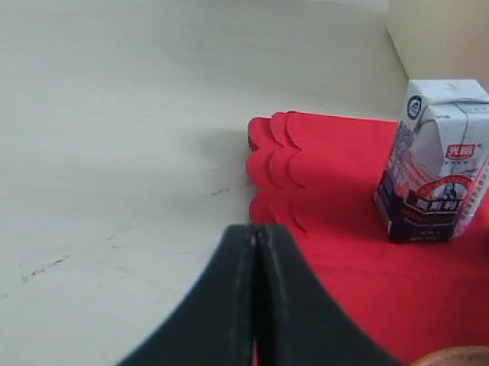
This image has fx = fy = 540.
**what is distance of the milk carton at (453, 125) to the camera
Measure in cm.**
29.1

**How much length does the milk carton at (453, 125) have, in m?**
0.106

